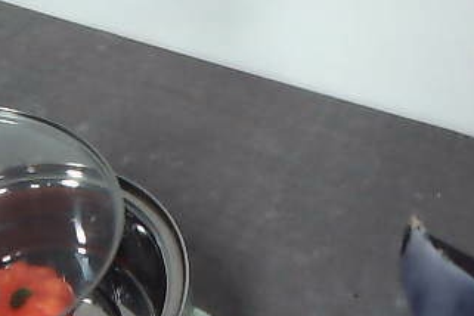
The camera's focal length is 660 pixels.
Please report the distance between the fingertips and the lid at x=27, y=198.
44.8 centimeters
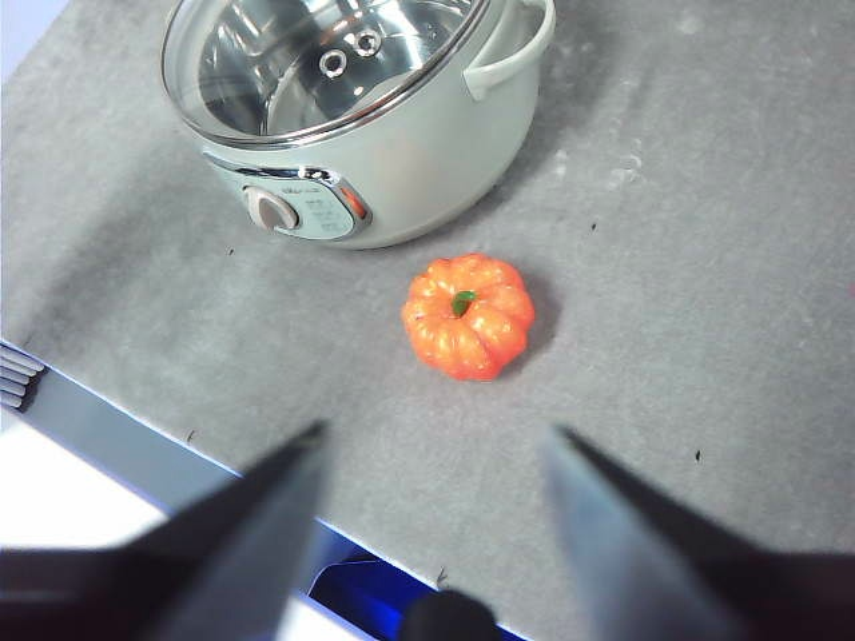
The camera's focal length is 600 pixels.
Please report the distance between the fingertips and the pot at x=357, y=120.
24.8 centimeters
